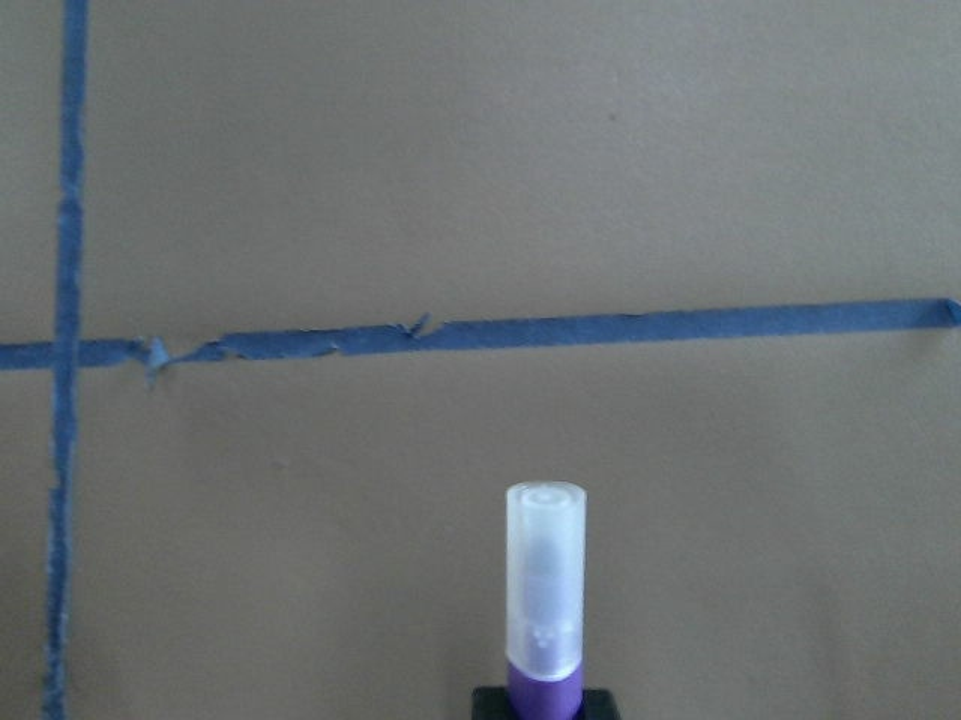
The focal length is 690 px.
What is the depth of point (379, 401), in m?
0.241
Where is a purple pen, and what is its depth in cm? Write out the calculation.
Location: (545, 510)
Edges: (506, 600), (581, 600)
Apparent size = 581 - 506 = 75 px
True size ≈ 1.6 cm
Distance from the camera = focal length · true size / apparent size = 690 · 1.6 / 75 = 14.7 cm
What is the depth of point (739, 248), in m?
0.237
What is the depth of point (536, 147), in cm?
24.8
